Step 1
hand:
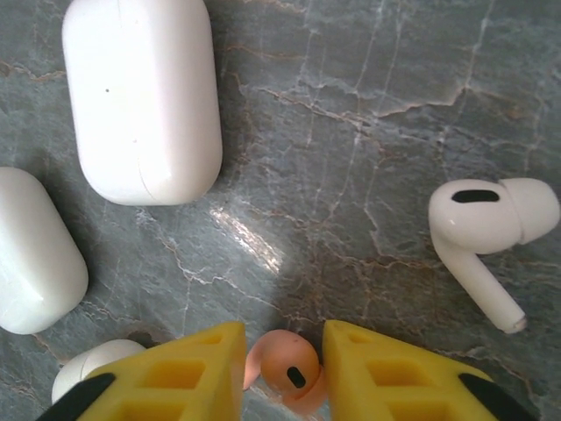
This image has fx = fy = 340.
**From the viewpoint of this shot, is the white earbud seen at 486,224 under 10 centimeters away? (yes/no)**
yes

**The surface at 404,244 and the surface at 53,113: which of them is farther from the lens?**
the surface at 53,113

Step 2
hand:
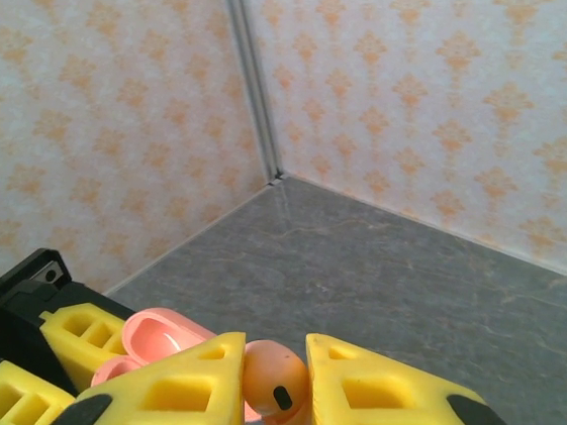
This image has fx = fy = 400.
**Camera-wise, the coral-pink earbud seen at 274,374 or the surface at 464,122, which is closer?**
the coral-pink earbud seen at 274,374

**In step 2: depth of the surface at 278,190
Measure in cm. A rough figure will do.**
87 centimeters

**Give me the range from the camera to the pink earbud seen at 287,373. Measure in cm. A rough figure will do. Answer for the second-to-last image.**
9 centimeters

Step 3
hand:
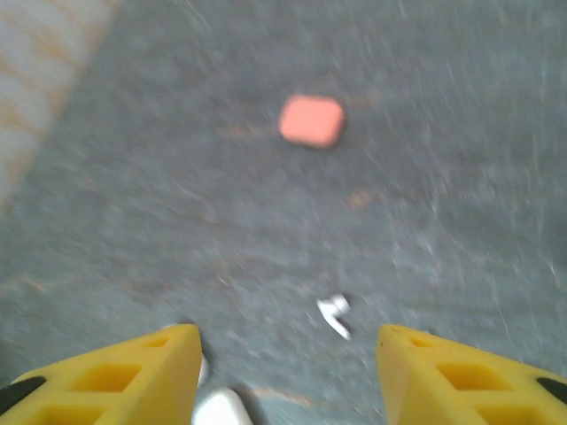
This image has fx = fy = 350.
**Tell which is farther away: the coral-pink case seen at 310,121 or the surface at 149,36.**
the surface at 149,36

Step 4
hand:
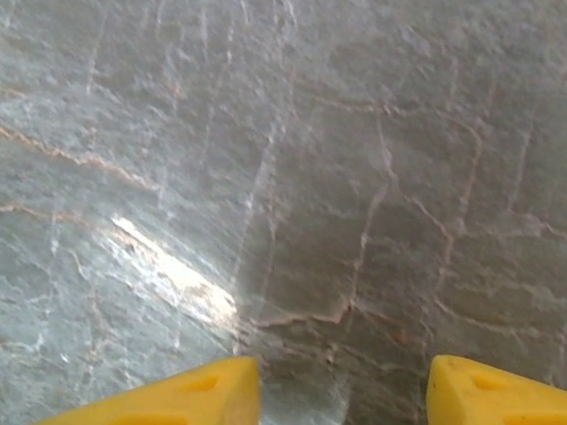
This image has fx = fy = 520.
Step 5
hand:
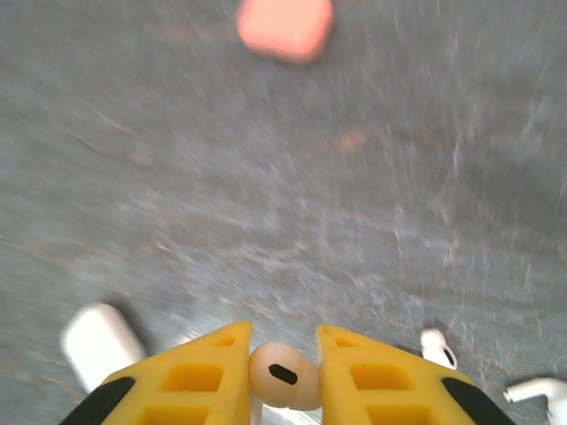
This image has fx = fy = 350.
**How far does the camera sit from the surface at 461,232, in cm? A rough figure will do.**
19 centimeters

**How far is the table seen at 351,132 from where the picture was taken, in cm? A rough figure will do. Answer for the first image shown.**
8 centimeters

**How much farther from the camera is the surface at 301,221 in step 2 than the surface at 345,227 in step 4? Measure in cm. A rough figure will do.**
67 centimeters

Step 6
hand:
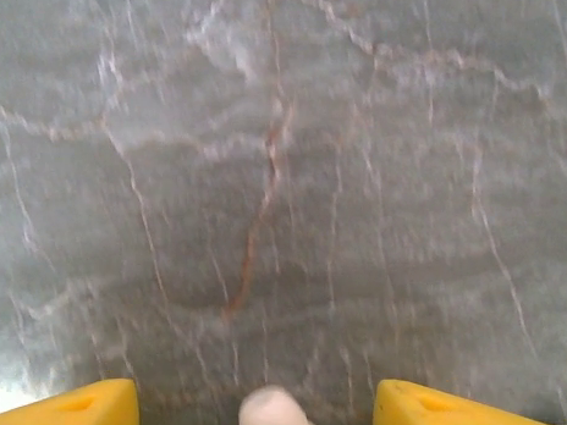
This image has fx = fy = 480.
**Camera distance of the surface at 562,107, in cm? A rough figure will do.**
9 centimeters

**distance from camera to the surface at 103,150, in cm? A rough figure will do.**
9 centimeters

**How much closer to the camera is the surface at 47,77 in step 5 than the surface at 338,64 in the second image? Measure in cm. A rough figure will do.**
38 centimeters

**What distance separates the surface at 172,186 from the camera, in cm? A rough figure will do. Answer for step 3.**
40 centimeters

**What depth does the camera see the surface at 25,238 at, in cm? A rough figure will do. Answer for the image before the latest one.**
29 centimeters

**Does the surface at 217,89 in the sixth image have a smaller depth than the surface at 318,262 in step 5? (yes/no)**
yes

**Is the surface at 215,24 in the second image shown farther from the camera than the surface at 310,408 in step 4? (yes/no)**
yes

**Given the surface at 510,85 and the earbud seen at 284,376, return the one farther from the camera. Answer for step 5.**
the surface at 510,85

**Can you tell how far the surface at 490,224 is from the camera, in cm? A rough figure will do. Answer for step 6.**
9 centimeters

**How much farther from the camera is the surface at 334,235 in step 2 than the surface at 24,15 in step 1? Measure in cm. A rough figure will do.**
59 centimeters

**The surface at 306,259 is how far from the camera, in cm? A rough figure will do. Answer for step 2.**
67 centimeters

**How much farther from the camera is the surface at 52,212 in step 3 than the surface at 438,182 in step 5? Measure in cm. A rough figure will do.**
29 centimeters

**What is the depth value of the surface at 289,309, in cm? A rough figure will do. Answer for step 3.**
29 centimeters

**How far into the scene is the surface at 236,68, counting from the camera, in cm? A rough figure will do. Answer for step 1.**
9 centimeters

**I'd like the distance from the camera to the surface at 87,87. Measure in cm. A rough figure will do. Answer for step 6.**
9 centimeters

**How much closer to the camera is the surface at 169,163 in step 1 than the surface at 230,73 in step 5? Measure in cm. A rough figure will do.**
16 centimeters

